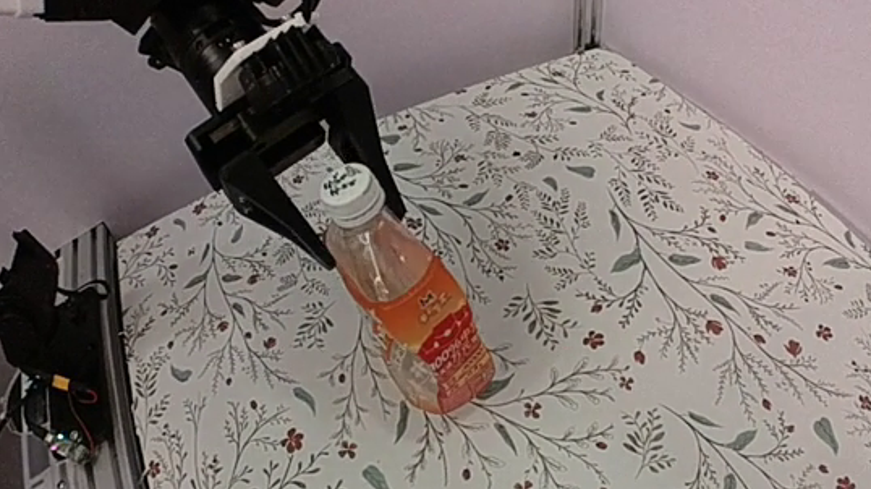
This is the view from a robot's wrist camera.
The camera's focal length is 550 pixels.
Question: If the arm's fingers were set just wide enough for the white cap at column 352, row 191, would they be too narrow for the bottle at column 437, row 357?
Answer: yes

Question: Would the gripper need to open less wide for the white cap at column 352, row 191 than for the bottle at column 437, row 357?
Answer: yes

